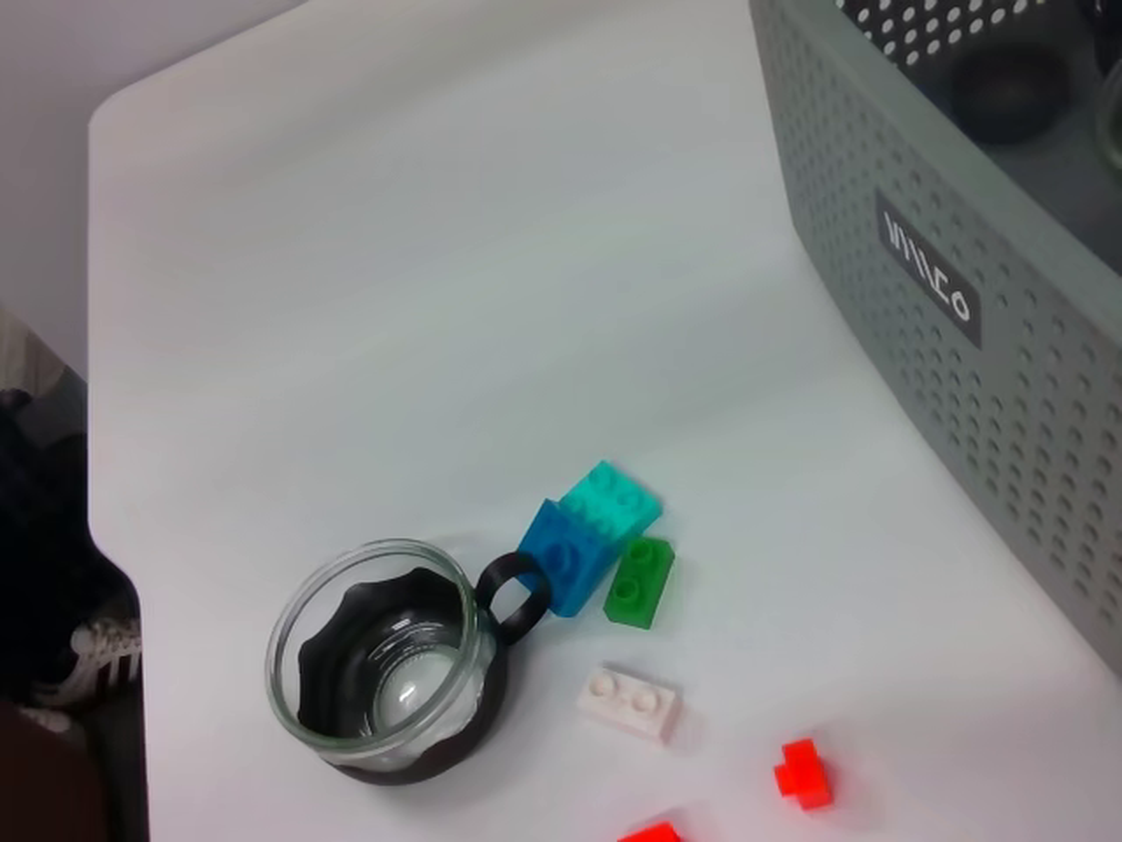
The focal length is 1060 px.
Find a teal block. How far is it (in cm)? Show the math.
Pixel: (609, 500)
Edges: (594, 529), (630, 480)
Span in the image = sqrt((630 - 594)**2 + (529 - 480)**2) = 61 px
True span ~ 2.4 cm
Depth = focal length * true span / span in the image = 1060 * 2.4 / 61 = 41.7 cm
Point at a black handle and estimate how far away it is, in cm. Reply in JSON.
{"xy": [512, 565], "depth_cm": 36.3}
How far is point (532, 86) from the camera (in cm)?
59.4
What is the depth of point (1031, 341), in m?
0.26
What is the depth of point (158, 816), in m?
0.39
